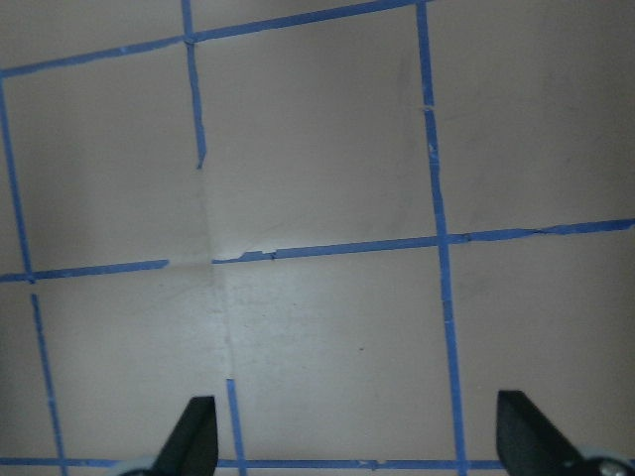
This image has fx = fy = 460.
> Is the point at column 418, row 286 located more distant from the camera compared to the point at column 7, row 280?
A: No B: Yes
A: No
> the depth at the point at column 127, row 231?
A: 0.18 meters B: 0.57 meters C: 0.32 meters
B: 0.57 meters
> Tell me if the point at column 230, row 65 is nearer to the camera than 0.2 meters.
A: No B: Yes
A: No
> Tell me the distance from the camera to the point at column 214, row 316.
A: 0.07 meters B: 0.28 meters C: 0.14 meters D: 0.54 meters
D: 0.54 meters
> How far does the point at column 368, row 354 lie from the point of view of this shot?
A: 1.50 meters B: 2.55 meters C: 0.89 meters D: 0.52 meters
D: 0.52 meters
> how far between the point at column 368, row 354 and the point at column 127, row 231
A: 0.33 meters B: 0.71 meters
A: 0.33 meters
